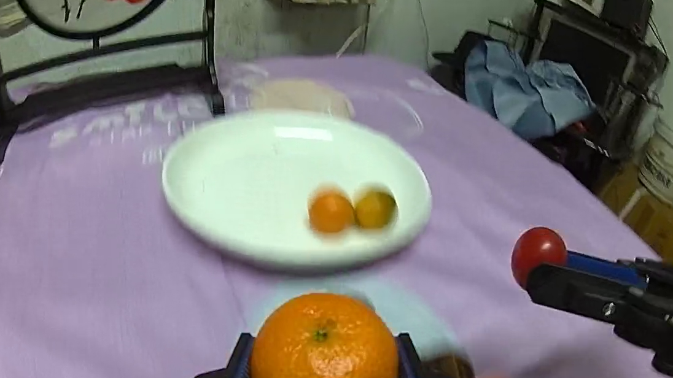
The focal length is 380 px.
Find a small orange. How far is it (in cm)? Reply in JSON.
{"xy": [324, 355], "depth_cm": 9.3}
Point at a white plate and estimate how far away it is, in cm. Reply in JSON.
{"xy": [242, 178], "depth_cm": 37.8}
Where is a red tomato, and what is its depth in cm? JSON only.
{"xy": [539, 245], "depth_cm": 14.2}
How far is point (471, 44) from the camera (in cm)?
112.2
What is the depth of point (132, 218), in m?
0.317
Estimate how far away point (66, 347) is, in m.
0.212
